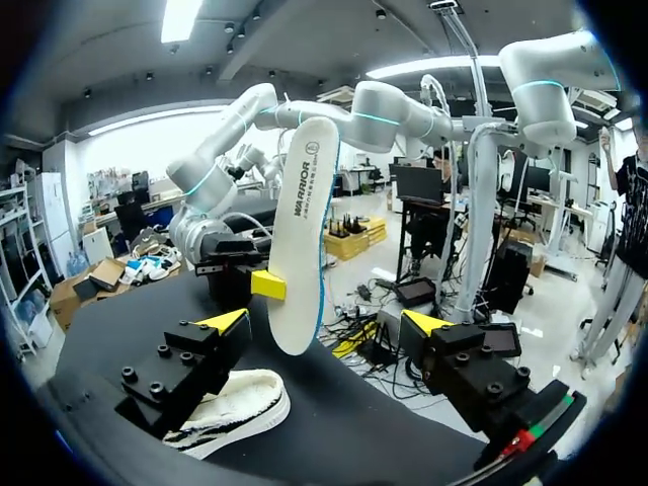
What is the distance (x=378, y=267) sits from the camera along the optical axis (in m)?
2.142

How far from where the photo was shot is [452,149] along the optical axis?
770 mm

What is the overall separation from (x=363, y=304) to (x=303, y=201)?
153.1cm

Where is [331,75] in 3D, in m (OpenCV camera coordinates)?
(0.135, -4.053, 4.234)

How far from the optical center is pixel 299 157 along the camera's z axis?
0.198 metres

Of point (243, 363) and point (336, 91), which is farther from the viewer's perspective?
point (336, 91)

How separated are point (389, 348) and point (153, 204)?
14.169 feet

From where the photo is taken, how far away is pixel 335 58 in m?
3.322

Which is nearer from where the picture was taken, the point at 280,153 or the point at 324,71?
the point at 280,153

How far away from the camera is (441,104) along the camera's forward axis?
68.2 cm

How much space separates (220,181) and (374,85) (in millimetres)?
404

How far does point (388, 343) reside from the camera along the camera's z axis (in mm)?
1007

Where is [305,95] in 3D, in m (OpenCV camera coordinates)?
(-0.530, -3.597, 4.557)

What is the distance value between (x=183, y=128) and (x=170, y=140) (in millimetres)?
385

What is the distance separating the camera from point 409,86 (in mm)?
3847

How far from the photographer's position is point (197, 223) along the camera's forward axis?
0.334 m

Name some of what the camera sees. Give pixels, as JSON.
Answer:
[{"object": "shoe", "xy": [228, 410]}]

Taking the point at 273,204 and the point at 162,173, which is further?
the point at 162,173
